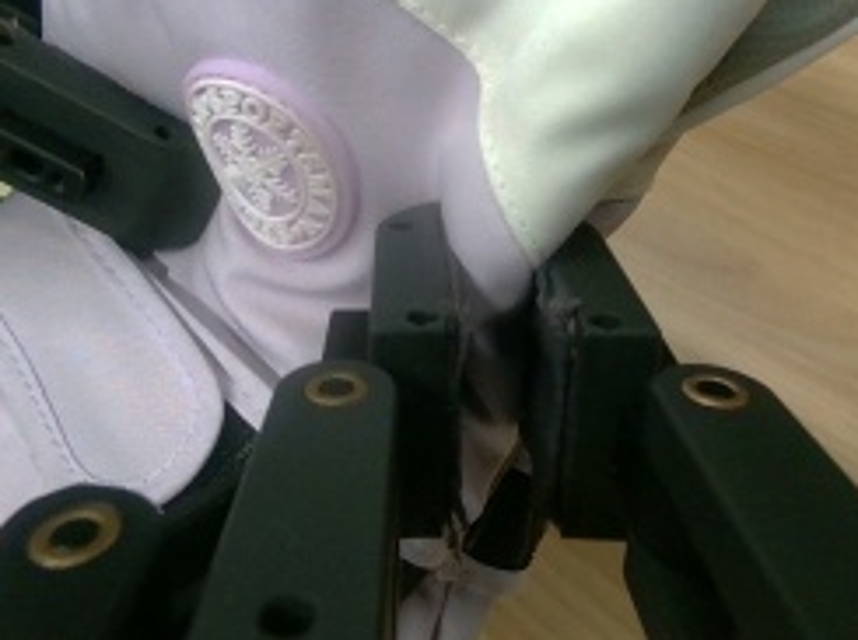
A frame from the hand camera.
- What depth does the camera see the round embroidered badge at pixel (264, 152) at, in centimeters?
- about 9.3 cm
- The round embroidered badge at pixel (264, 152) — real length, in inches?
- about 0.9 in
